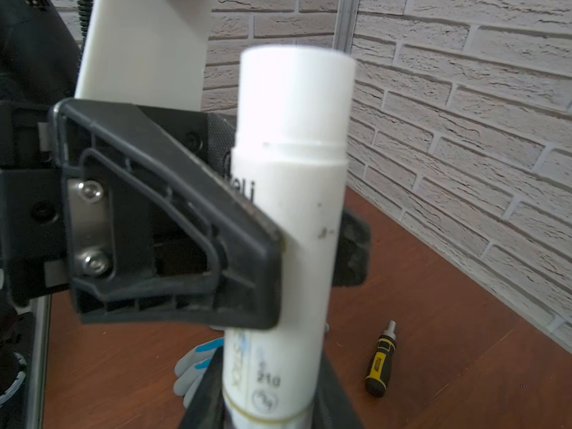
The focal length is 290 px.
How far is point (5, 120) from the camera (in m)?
0.088
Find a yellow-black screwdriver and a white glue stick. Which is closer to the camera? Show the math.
Yellow-black screwdriver: pixel (376, 382), depth ≈ 37.5 cm
White glue stick: pixel (288, 155), depth ≈ 5.1 cm
Depths: 5.1 < 37.5
Closer to the camera: white glue stick
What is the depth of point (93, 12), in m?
0.095
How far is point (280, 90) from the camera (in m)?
0.051
